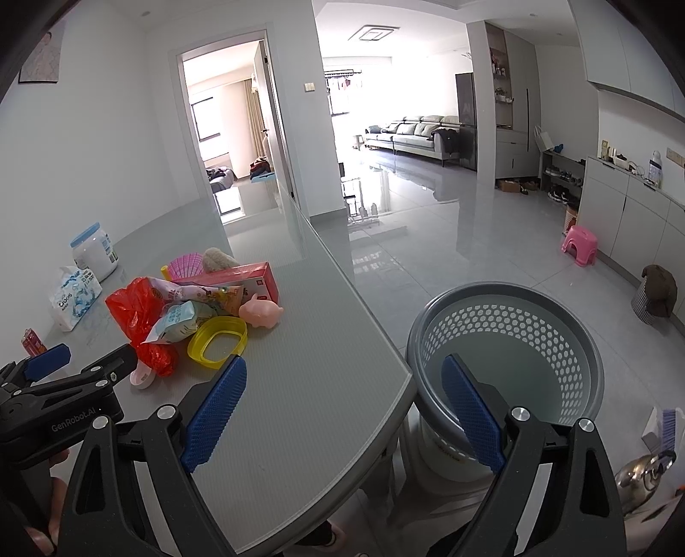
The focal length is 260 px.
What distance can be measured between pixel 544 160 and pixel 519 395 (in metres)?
4.009

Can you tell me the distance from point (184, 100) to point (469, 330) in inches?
96.83

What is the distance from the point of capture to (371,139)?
5553mm

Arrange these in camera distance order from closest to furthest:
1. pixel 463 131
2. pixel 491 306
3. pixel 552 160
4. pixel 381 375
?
pixel 381 375, pixel 491 306, pixel 552 160, pixel 463 131

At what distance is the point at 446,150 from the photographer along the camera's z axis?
3.641m

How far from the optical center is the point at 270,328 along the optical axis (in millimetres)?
304

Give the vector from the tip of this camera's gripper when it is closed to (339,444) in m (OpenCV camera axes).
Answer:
(-0.006, 0.086, 0.058)

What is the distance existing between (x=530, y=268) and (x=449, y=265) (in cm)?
60.9

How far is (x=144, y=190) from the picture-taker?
1.406 metres

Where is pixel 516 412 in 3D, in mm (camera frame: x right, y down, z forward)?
(56, 39, 66)

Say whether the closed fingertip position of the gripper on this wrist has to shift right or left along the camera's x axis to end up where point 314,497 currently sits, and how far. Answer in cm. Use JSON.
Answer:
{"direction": "left", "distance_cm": 2.4}

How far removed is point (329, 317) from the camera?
0.308 metres

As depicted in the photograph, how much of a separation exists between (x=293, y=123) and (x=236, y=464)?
234.8 centimetres

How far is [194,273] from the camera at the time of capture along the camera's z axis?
0.348 metres

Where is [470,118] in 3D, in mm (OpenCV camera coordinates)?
(1935, -2681, 3049)

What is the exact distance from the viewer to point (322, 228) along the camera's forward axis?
2.354 m

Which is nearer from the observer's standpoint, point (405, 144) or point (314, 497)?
point (314, 497)

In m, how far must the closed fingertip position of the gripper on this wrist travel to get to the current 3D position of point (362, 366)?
0.125

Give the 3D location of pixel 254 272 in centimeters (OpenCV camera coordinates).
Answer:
(-11.3, -2.5, 31.4)

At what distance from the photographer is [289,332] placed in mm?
296

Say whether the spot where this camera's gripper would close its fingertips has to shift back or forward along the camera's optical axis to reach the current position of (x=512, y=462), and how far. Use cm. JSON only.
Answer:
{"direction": "back", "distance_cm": 8.1}

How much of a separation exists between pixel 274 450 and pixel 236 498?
0.057m

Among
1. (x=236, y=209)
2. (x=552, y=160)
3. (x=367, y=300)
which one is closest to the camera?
(x=236, y=209)

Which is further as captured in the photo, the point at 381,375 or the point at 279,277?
the point at 279,277

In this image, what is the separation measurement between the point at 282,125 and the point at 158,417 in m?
2.367

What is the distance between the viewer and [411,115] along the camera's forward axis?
4542 millimetres

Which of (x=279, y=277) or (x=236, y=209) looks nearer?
(x=279, y=277)
